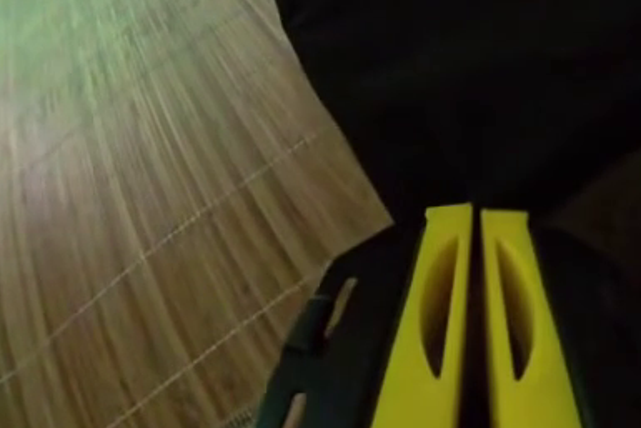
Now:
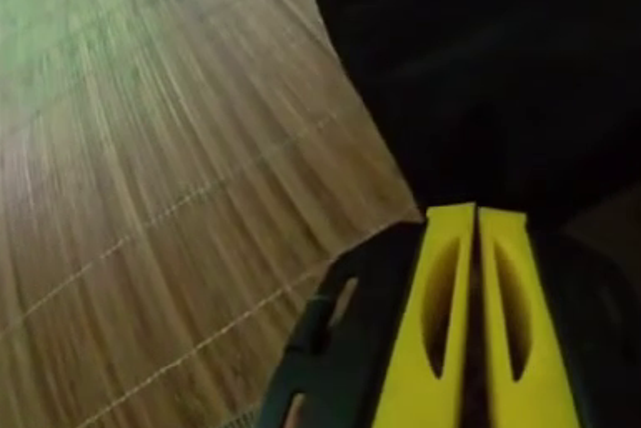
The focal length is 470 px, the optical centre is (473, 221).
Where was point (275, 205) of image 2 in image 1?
[255, 230]
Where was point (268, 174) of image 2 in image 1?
[249, 200]
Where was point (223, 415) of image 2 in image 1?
[216, 421]
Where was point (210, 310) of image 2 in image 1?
[202, 330]
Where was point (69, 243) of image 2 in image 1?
[85, 271]
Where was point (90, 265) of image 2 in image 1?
[103, 291]
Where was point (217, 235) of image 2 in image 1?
[206, 261]
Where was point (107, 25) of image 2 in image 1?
[107, 57]
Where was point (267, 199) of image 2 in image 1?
[248, 224]
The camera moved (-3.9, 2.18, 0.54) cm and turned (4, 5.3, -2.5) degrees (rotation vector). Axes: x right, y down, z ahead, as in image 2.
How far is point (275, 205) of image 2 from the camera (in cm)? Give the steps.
Match in image 1: (255, 230)
Lens distortion: too large to triangulate
Depth: about 20.3 cm
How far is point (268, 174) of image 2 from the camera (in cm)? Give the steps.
Match in image 1: (249, 200)
Lens distortion: too large to triangulate
Depth: about 21.0 cm
